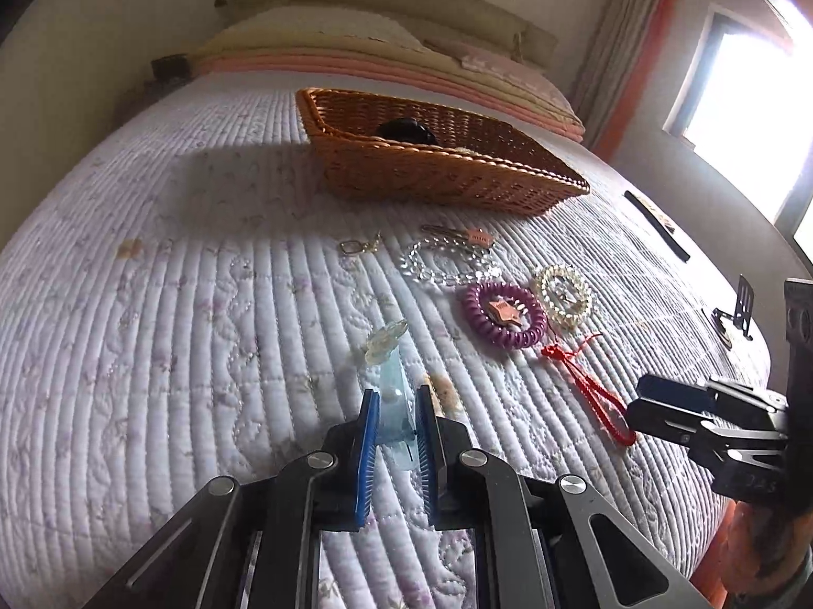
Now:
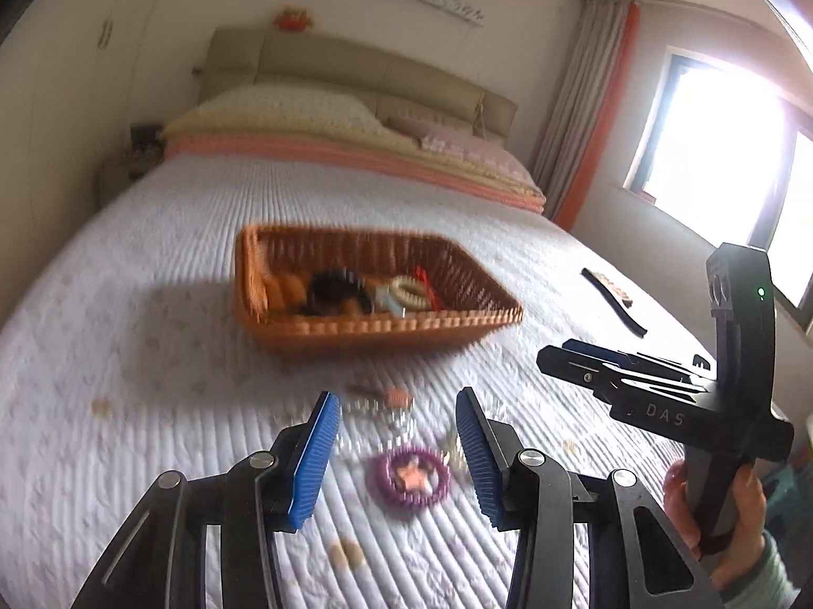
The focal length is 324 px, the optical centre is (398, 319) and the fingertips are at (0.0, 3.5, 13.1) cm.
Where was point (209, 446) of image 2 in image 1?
[262, 272]
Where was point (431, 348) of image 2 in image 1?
[499, 210]
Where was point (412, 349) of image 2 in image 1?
[480, 208]
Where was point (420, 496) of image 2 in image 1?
[517, 331]
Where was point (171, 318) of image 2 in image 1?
[218, 172]
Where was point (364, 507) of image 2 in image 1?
[454, 340]
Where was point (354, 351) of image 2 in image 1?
[424, 199]
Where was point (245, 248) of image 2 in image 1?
[308, 98]
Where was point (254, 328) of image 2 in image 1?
[328, 145]
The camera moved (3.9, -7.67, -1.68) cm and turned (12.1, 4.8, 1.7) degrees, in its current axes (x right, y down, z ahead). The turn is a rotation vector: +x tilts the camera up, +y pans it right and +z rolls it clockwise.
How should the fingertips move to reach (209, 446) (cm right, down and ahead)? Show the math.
Same point in image 1: (262, 272)
Lens distortion: too large to triangulate
Depth ≈ 18.3 cm
Right of the camera ≈ -13.0 cm
Down from the camera ≈ 8.7 cm
From the fingertips = (right, down, depth) - fingertips = (-13.0, 8.7, 18.3) - (0.0, 3.5, 13.1) = (-13.0, 5.2, 5.2) cm
Between the fingers? no
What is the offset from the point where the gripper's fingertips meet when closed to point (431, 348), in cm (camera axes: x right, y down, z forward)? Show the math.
Same point in image 1: (499, 210)
Lens distortion: too large to triangulate
Depth ≈ 33.7 cm
Right of the camera = (x - centre x) × depth / focal length = (431 - 398) × 33.7 / 324 = 3.4 cm
Down from the camera = (y - centre y) × depth / focal length = (348 - 319) × 33.7 / 324 = 3.0 cm
From the fingertips = (right, down, depth) - fingertips = (3.4, 3.0, 33.7) - (0.0, 3.5, 13.1) = (3.4, -0.5, 20.6) cm
Between the fingers? no
